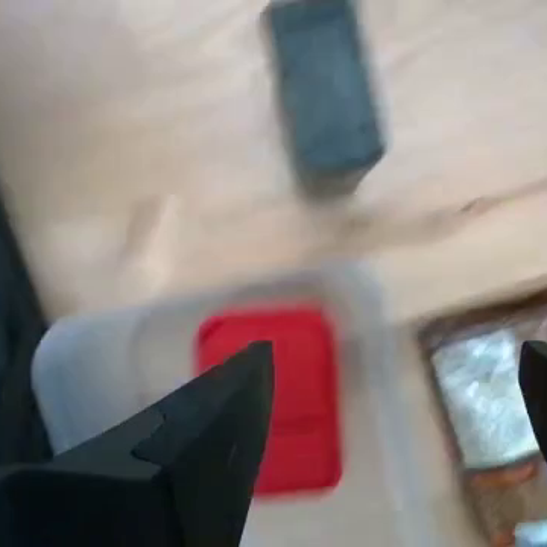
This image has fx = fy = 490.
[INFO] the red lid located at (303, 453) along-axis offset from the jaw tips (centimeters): 3.9
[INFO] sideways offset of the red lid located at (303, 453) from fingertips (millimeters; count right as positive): -26
